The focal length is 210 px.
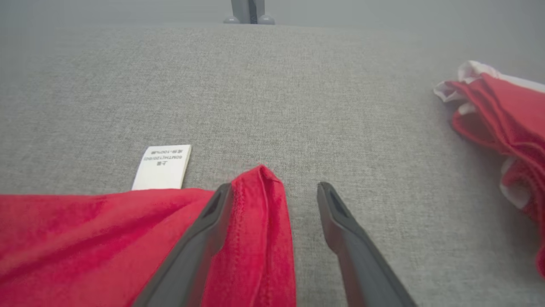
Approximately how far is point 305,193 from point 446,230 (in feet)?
0.242

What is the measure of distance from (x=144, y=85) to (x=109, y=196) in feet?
0.309

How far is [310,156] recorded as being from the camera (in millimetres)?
127

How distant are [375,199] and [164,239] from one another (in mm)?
107

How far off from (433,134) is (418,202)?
0.055m

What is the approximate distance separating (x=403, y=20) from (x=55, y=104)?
581 mm

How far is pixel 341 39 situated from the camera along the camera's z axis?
207 millimetres

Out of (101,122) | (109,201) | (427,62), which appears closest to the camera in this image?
(109,201)

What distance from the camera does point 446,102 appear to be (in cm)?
15.5

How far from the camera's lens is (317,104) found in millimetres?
151

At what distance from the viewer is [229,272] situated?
0.296 feet

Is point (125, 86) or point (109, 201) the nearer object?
point (109, 201)

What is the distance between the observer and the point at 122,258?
9.0 cm

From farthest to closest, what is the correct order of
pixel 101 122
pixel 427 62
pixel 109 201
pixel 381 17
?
pixel 381 17, pixel 427 62, pixel 101 122, pixel 109 201

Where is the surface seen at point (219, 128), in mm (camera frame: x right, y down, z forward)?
(-35, -16, 137)

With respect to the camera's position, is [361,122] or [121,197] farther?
[361,122]

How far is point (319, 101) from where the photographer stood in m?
0.153

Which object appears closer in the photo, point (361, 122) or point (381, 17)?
point (361, 122)

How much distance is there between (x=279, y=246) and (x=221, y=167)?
0.054 meters

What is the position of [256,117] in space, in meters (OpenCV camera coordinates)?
(-0.010, -0.024, 0.143)

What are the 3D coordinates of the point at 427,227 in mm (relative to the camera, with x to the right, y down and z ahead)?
(79, 38, 106)

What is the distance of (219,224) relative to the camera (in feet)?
0.272

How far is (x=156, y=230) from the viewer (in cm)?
9.6
